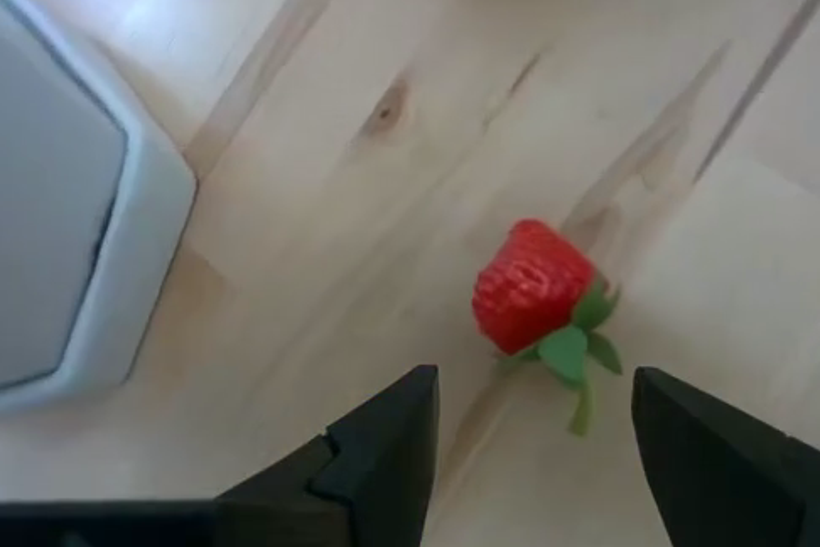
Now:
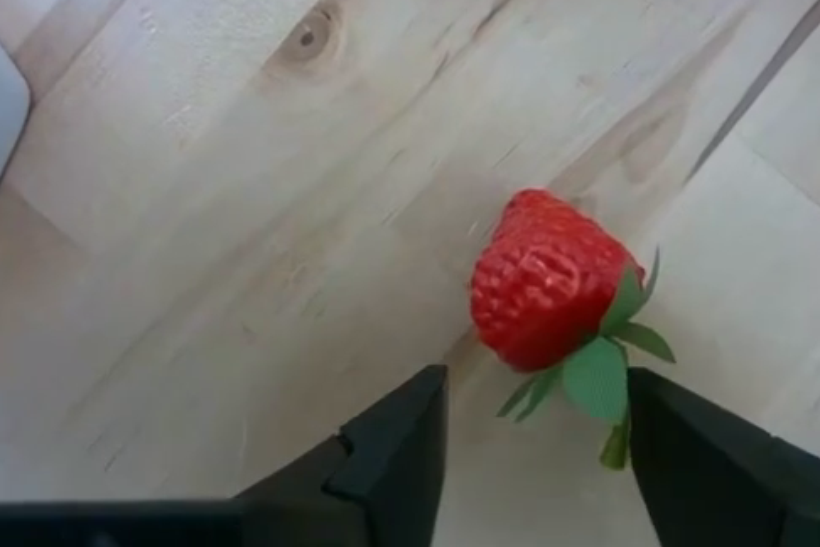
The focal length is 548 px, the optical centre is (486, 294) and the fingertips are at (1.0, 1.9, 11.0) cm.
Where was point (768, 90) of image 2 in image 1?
[757, 102]
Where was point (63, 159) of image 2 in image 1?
[221, 221]
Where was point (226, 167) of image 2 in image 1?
[333, 216]
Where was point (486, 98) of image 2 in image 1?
[524, 141]
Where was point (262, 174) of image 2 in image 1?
[359, 219]
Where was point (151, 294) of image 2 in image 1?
[286, 317]
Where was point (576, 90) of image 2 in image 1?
[594, 123]
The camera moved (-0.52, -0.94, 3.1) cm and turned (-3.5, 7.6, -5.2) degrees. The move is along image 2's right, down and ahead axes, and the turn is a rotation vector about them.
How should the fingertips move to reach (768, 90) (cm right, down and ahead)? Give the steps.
In image 1: (757, 102)
Lens distortion: small
With the camera's turn undone = (757, 102) rotated by (3.5, -7.6, 5.2) degrees = (693, 97)
Disparity in x = 693 - 768 = -75 px
Pixels from centre = 693 - 486 = 207 px
Depth = (focal length · move right - pixels from centre · move ahead) / disparity = (548 · (-0.52) - 207 · 3.1) / (-75) = (-284.96 - 641.7) / (-75) = -926.66 / (-75) = 12.4 cm
Right of the camera = (x - centre x) · depth / focal length = (768 - 486) · 12.4 / 548 = 6.4 cm
Down from the camera = (y - centre y) · depth / focal length = (90 - 294) · 12.4 / 548 = -4.6 cm
From the fingertips = (right, down, depth) - fingertips = (6.4, -4.6, 12.4) - (1.0, 1.9, 11.0) = (5.4, -6.5, 1.4) cm
Would the fingertips close on that exact spot? no
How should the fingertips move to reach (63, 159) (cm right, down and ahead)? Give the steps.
In image 1: (221, 221)
Lens distortion: small
With the camera's turn undone = (221, 221) rotated by (3.5, -7.6, 5.2) degrees = (131, 150)
Disparity in x = 131 - 63 = 68 px
Pixels from centre = 131 - 486 = -355 px
Depth = (focal length · move right - pixels from centre · move ahead) / disparity = (548 · (-0.52) - (-355) · 3.1) / 68 = (-284.96 - (-1100.5)) / 68 = 815.54 / 68 = 12.0 cm
Right of the camera = (x - centre x) · depth / focal length = (63 - 486) · 12.0 / 548 = -9.3 cm
Down from the camera = (y - centre y) · depth / focal length = (159 - 294) · 12.0 / 548 = -3.0 cm
From the fingertips = (right, down, depth) - fingertips = (-9.3, -3.0, 12.0) - (1.0, 1.9, 11.0) = (-10.3, -4.9, 1.0) cm
Would the fingertips close on that exact spot? no
